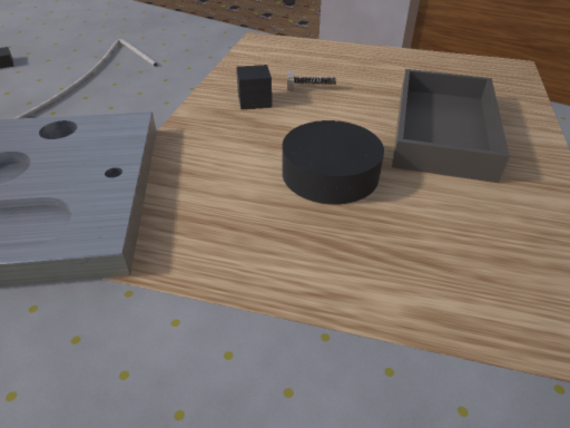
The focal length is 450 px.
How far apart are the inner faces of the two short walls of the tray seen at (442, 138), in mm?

96

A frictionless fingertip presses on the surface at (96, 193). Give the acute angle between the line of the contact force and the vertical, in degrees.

0

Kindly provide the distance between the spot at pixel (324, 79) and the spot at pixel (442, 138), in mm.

102

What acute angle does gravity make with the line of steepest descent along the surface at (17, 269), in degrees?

1

